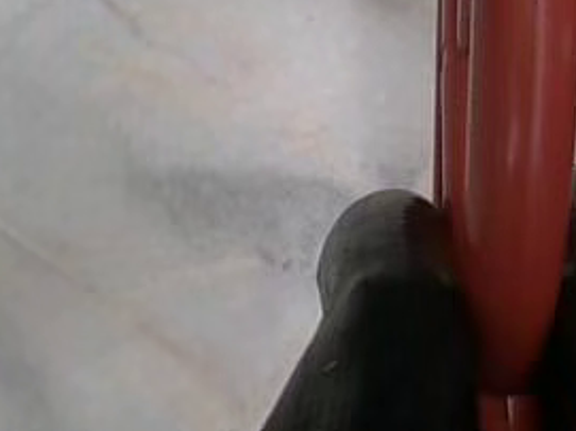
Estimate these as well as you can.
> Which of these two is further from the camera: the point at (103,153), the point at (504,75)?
point at (103,153)
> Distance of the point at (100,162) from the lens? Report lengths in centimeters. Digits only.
66.1
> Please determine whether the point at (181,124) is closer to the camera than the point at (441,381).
Nope
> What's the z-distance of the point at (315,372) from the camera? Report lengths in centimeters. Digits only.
6.3
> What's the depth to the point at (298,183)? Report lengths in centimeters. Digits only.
66.7
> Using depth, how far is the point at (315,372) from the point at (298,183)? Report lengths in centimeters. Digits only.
60.5
